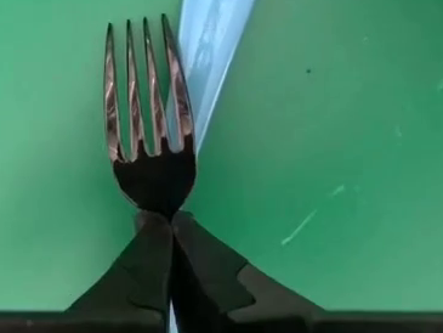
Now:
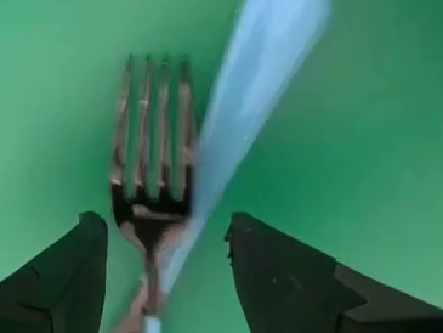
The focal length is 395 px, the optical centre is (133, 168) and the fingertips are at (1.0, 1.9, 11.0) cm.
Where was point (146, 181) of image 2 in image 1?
[144, 141]
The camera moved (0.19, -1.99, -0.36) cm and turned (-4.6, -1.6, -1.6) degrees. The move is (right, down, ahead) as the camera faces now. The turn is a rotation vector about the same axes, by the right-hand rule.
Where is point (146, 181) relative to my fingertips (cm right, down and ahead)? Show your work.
Match in image 1: (144, 141)
Lens distortion: small
Without the rotation = (144, 141) rotated by (4.6, 1.6, 1.6) degrees = (156, 109)
Parallax in y = 109 - 181 = -72 px
Pixels from centre = 109 - 168 = -59 px
Depth = (focal length * move down - pixels from centre * move ahead) / parallax = (395 * (-1.99) - (-59) * (-0.36)) / (-72) = (-786.05 - 21.24) / (-72) = -807.29 / (-72) = 11.2 cm
Right of the camera = (x - centre x) * depth / focal length = (146 - 133) * 11.2 / 395 = 0.4 cm
Down from the camera = (y - centre y) * depth / focal length = (181 - 168) * 11.2 / 395 = 0.4 cm
Offset = (right, down, depth) - fingertips = (0.4, 0.4, 11.2) - (1.0, 1.9, 11.0) = (-0.6, -1.5, 0.2) cm
Between the fingers? maybe
